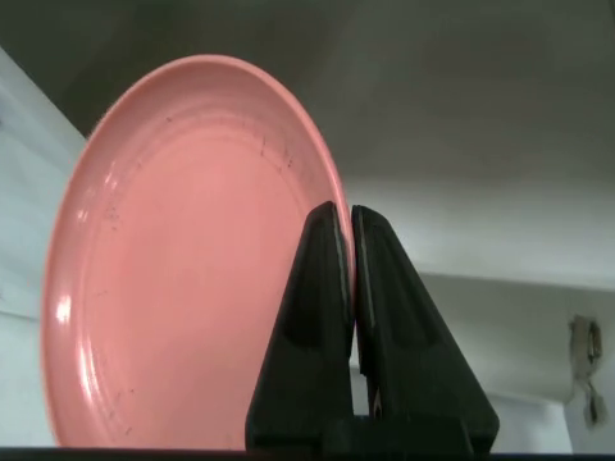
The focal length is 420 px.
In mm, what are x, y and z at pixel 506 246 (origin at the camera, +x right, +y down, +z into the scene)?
(153, 12, 318)

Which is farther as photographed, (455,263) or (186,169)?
(455,263)

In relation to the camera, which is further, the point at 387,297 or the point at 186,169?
the point at 186,169

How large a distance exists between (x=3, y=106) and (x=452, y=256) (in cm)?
32.7

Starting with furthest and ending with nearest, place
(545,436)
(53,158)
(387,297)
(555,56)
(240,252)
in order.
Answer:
(545,436) → (555,56) → (53,158) → (240,252) → (387,297)

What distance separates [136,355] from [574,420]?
0.500 m

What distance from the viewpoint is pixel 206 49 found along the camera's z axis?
2.115 ft

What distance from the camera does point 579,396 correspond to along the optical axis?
0.444 m

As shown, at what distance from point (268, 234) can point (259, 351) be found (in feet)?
0.138

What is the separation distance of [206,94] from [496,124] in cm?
32.2

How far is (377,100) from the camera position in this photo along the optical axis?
46.7 cm

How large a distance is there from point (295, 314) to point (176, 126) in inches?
4.69

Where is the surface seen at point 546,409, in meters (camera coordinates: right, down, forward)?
(0.346, 0.260, 0.595)

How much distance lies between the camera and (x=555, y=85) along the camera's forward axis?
0.405 metres

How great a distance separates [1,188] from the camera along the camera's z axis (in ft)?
1.037

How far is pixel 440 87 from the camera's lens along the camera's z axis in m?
0.451

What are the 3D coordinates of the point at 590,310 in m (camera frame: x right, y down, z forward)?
(0.296, 0.084, 0.429)

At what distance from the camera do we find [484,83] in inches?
17.12

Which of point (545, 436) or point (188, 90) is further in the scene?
point (545, 436)

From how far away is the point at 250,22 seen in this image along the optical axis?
650 mm

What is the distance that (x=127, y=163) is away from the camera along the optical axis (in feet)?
0.634

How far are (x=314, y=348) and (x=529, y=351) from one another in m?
0.543

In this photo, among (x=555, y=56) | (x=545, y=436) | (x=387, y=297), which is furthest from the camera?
(x=545, y=436)
